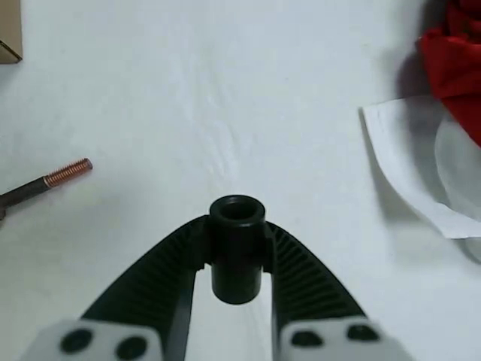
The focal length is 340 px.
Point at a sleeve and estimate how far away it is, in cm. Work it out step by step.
Pixel: (237, 259)
Endpoints: (240, 194), (242, 303)
Size in the image = sqrt((242 - 240)^2 + (303 - 194)^2) = 109 px
True size: about 4.4 cm
Depth = focal length * true size / size in the image = 340 * 4.4 / 109 = 13.7 cm
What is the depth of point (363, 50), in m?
0.255
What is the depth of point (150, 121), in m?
0.240
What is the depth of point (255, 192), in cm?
23.9
